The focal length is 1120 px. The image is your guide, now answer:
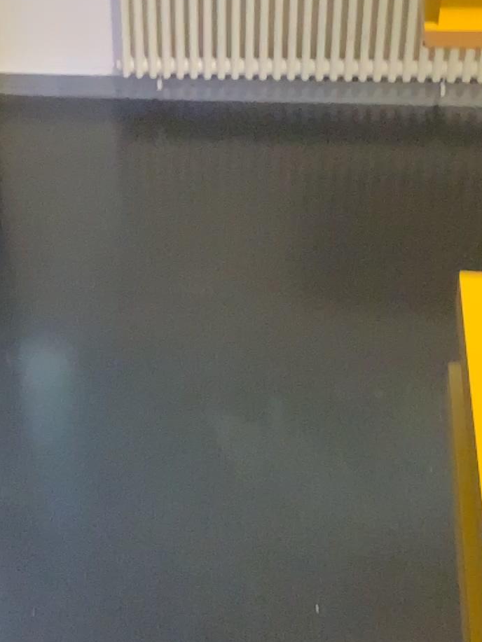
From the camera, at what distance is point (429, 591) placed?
6.23 ft

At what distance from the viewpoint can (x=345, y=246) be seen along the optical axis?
2940mm

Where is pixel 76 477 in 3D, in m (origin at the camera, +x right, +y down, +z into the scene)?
(-0.31, 0.30, 2.14)

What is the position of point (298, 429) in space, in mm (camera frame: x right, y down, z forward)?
(112, 216, 2265)

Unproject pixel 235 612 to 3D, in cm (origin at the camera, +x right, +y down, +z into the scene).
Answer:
(-1, 47, 184)

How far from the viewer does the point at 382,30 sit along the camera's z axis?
3.61 metres

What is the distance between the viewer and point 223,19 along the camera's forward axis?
3.61 metres

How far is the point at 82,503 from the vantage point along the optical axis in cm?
207

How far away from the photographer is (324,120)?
3688 millimetres

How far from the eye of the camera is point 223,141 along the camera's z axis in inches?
141

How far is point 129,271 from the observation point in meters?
2.82

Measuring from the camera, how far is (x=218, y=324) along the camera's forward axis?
8.52ft
